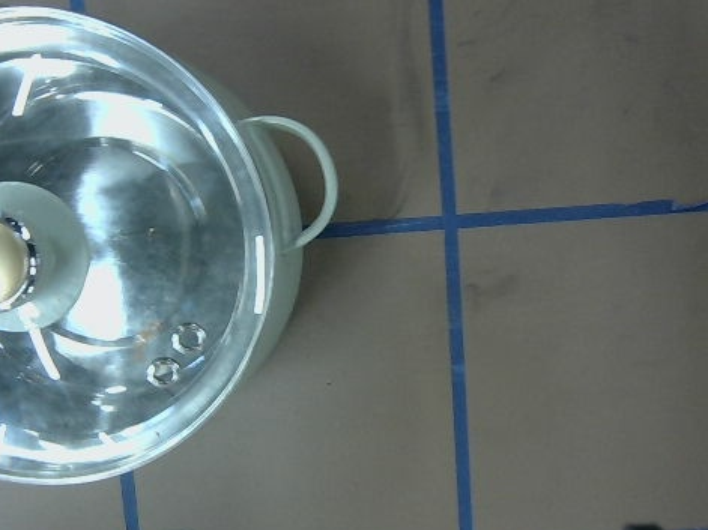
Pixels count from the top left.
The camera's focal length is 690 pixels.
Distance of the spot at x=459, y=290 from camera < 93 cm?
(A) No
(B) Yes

B

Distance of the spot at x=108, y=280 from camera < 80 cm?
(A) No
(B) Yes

B

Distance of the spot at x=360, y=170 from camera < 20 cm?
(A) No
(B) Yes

A

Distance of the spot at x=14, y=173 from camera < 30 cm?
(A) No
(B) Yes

A

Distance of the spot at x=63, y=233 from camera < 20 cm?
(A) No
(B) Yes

A

